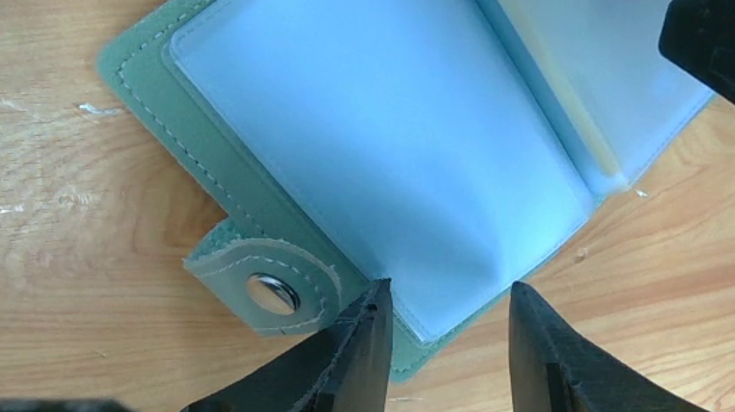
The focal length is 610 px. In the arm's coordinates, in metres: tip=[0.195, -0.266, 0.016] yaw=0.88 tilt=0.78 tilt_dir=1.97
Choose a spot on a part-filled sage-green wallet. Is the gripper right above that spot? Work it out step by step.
Part-filled sage-green wallet: pixel (403, 83)
Where the gripper would land: (440, 290)
Gap right in the picture ≈ -0.010 m
Gap up in the picture ≈ 0.050 m
Picture right, in the arm's axes = (cos(yaw), sin(yaw)) = (cos(0.88), sin(0.88)) = (0.637, 0.771)
Picture up, in the arm's axes = (-sin(yaw), cos(yaw)) = (-0.771, 0.637)
Move = gap right × picture right + gap up × picture up = -0.010 × (0.637, 0.771) + 0.050 × (-0.771, 0.637) = (-0.045, 0.024) m
Target = tip + move = (0.195, -0.266) + (-0.045, 0.024) = (0.150, -0.242) m
Length of the move = √((-0.045)² + 0.024²) = 0.051 m
Lined up (within 0.02 m)? 0.051 ≥ 0.02, so no
